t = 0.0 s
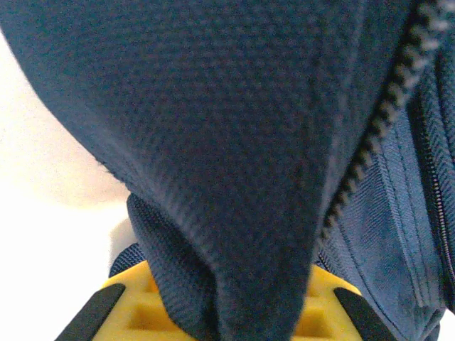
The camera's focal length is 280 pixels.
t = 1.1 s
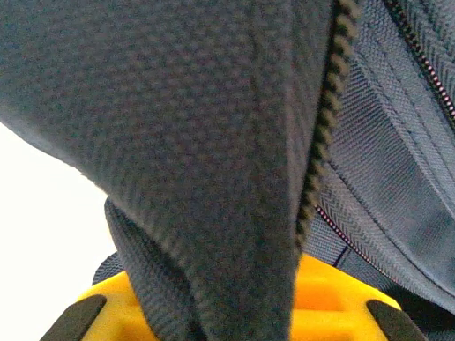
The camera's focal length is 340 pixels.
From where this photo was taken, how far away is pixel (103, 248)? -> 147 mm
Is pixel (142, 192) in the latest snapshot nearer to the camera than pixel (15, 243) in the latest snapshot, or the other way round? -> Pixel (142, 192) in the latest snapshot
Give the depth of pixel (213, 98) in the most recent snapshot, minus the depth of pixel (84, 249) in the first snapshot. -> -46 mm
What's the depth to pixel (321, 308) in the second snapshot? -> 66 mm
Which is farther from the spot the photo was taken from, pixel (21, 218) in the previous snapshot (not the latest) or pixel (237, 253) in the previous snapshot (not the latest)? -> Pixel (21, 218) in the previous snapshot (not the latest)
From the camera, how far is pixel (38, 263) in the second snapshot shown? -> 133 mm
